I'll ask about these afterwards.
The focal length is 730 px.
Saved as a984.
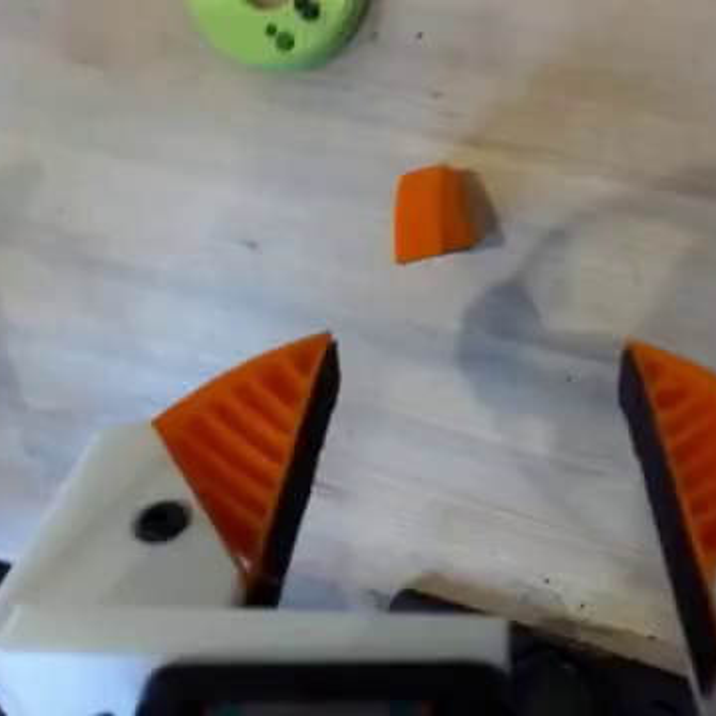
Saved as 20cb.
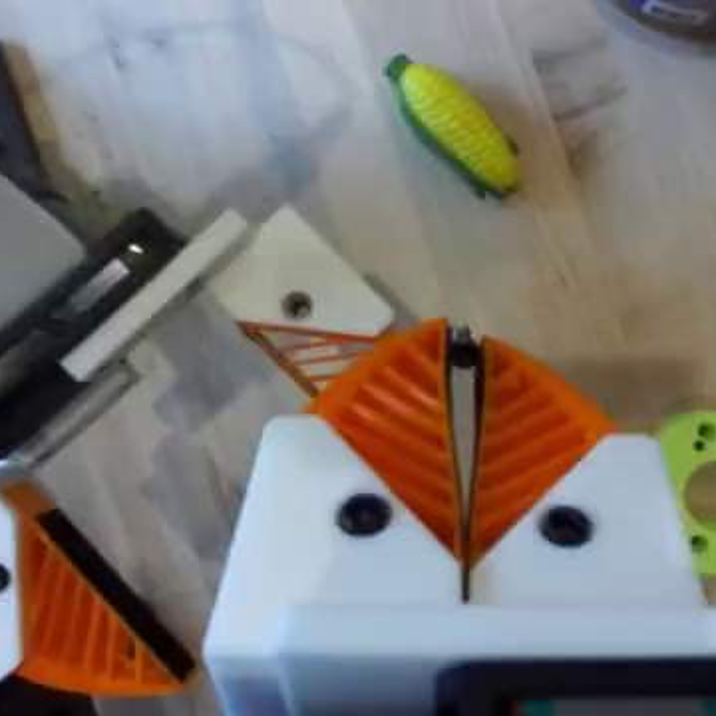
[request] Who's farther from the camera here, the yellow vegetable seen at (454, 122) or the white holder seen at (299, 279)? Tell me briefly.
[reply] The yellow vegetable is farther.
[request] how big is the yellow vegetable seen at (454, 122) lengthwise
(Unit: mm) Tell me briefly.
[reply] I'd put the yellow vegetable seen at (454, 122) at 99 mm.
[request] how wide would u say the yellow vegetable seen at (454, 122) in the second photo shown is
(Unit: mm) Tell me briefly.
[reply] Looks like 36 mm.
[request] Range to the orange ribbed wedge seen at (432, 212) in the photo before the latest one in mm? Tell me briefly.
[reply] It's about 334 mm away.
